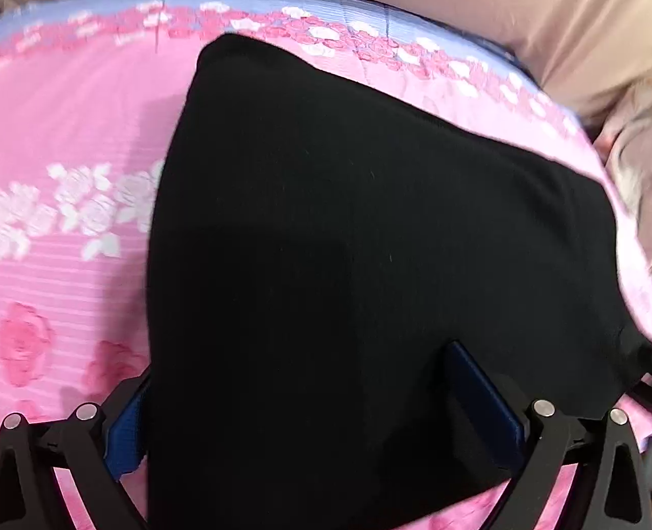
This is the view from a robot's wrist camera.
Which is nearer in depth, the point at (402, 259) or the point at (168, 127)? The point at (402, 259)
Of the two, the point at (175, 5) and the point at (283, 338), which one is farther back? The point at (175, 5)
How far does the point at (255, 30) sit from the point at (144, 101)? 16.3 cm
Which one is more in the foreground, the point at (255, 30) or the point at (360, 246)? The point at (360, 246)
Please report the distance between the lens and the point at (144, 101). 16.6 cm
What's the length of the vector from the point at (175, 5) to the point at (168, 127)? 26.3 cm
